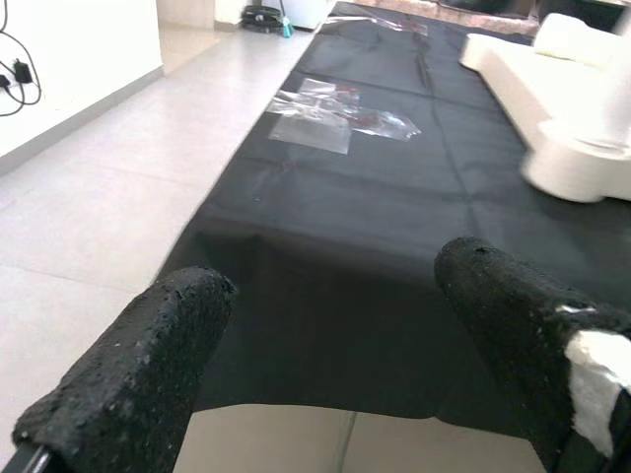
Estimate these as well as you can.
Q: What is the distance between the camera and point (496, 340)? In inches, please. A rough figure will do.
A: Roughly 3 inches.
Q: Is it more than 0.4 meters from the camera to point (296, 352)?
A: No.
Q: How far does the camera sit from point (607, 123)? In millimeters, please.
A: Roughly 245 millimeters.
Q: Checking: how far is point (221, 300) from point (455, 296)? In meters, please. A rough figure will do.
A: Roughly 0.06 meters.
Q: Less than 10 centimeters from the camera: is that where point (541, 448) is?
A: Yes.
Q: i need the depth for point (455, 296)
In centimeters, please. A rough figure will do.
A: Roughly 9 centimeters.
